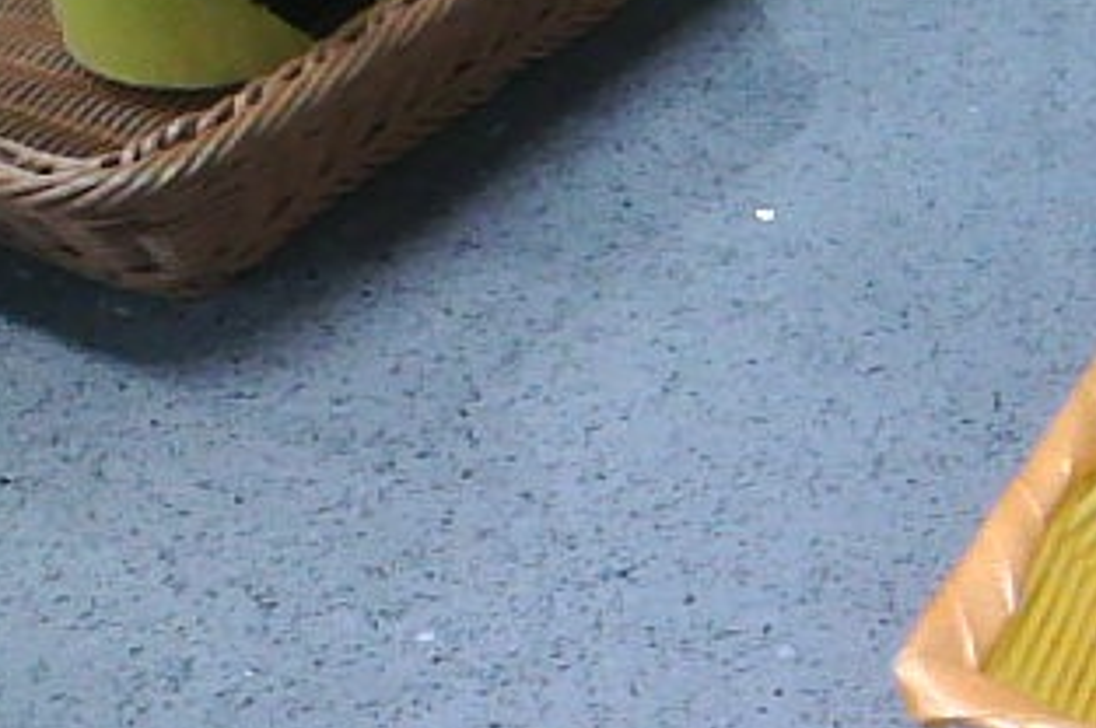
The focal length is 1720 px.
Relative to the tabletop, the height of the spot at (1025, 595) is 6.4 centimeters.
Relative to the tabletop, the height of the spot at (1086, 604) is 5.0 centimeters.
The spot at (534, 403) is 0.0 centimeters above the tabletop.
